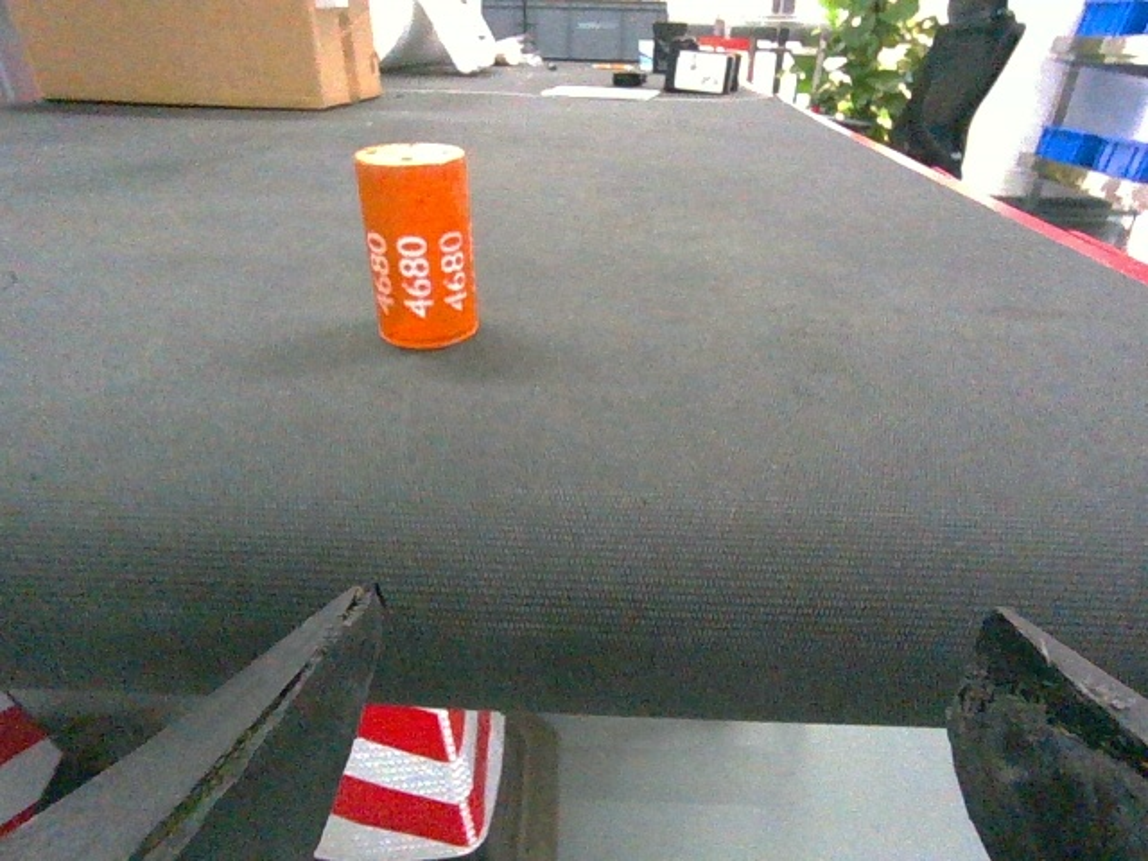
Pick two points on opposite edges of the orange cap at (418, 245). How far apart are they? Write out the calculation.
Actual span ≈ 4.3 cm
Edges: (368, 251), (470, 240)
Span in pixels = √((470 − 368)² + (251 − 240)²) = 103 px
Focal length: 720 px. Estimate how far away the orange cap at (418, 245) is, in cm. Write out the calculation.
Depth = focal length × actual span / span in pixels = 720 × 4.3 / 103 = 30.1 cm
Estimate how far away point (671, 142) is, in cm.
88.6
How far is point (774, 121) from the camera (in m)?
1.105
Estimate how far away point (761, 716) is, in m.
0.241
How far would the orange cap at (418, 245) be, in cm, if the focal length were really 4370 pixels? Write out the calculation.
Depth = focal length × actual span / span in pixels = 4370 × 4.3 / 103 = 182.4 cm
